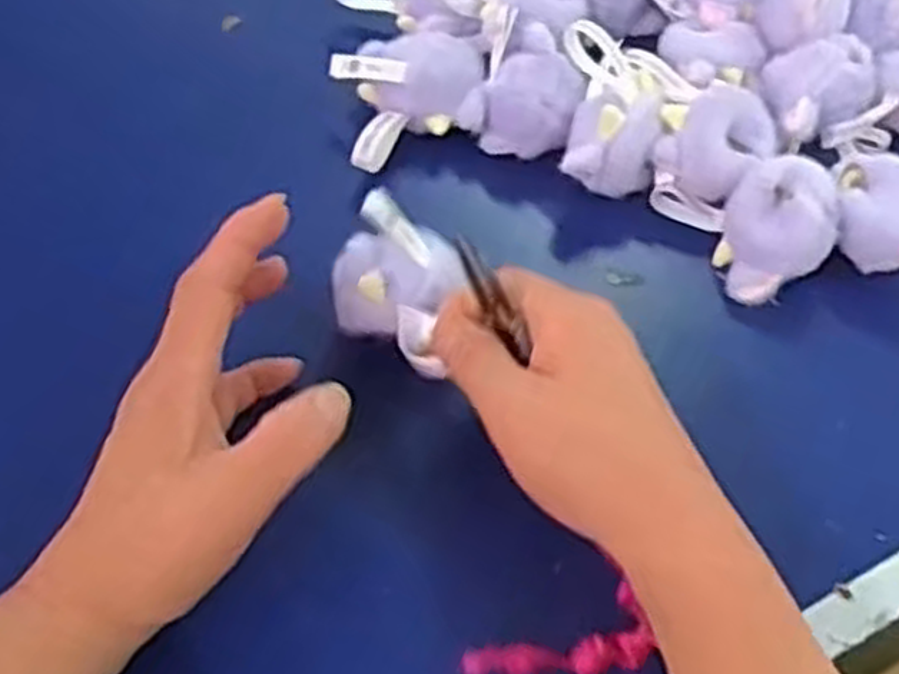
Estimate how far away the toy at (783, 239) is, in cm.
50.0
